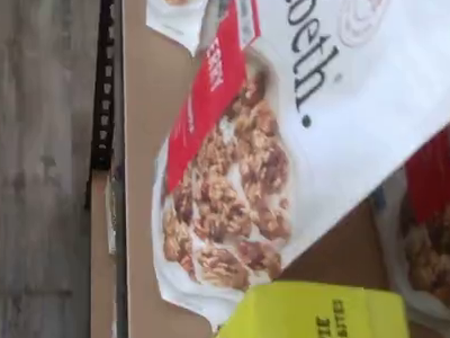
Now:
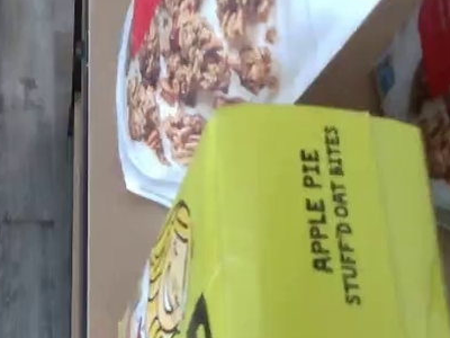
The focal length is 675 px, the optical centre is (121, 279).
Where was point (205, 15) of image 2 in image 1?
[231, 179]
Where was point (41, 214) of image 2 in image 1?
[59, 285]
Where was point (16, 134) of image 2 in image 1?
[36, 209]
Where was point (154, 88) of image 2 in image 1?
[187, 224]
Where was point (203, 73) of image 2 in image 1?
[229, 221]
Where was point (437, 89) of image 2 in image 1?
[420, 217]
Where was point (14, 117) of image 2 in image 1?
[34, 193]
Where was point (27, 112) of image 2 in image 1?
[46, 188]
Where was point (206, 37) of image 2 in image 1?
[232, 196]
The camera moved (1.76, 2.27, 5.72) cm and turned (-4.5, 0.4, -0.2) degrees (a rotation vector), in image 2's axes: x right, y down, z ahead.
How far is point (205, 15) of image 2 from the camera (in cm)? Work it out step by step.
Match in image 1: (231, 179)
Lens distortion: small
With the camera's turn undone = (231, 179) rotated by (4.5, -0.4, 0.2) degrees = (228, 125)
Shift in y = 125 − 15 = 110 px
Pixels from centre = 125 − 279 = -154 px
Depth = (focal length × move down − pixels from centre × move ahead) ÷ shift = (675 × 2.27 − (-154) × 5.72) ÷ 110 = (1532.25 − (-880.88)) ÷ 110 = 2413.13 ÷ 110 = 21.9 cm
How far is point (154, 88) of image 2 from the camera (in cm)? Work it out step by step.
Match in image 1: (187, 224)
Lens distortion: small
With the camera's turn undone = (187, 224) rotated by (4.5, -0.4, 0.2) degrees = (183, 170)
Shift in y = 170 − 88 = 82 px
Pixels from centre = 170 − 279 = -109 px
Depth = (focal length × move down − pixels from centre × move ahead) ÷ shift = (675 × 2.27 − (-109) × 5.72) ÷ 82 = (1532.25 − (-623.48)) ÷ 82 = 2155.73 ÷ 82 = 26.3 cm
